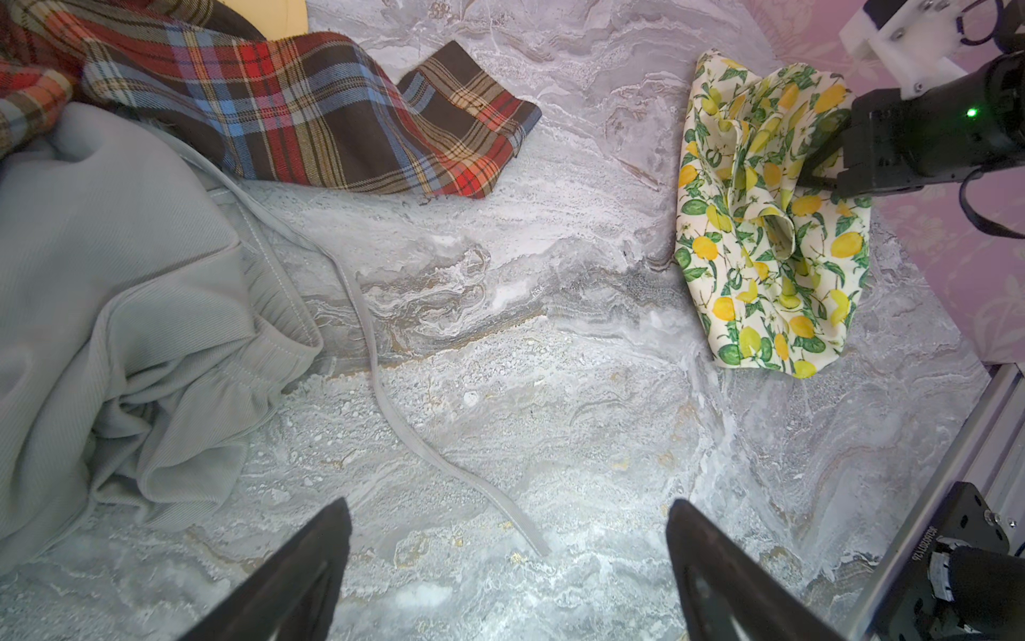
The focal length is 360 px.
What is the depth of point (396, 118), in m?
0.26
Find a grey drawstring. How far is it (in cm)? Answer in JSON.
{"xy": [279, 228], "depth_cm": 24.3}
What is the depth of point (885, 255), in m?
0.44
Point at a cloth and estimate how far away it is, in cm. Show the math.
Position in the image: (770, 239)
Edges: (764, 367), (783, 68)
Size in the image = sqrt((783 - 764)**2 + (367 - 68)**2) = 300 px
Actual size ~ 28.6 cm
Distance from the camera = focal length * actual size / size in the image = 360 * 28.6 / 300 = 34.3 cm
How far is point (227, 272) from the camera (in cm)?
19.2
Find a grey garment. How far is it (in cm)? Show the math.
Position in the image: (158, 330)
Edges: (161, 142), (161, 527)
Size in the image = 527 - 142 = 385 px
Actual size ~ 18.6 cm
Distance from the camera = focal length * actual size / size in the image = 360 * 18.6 / 385 = 17.4 cm
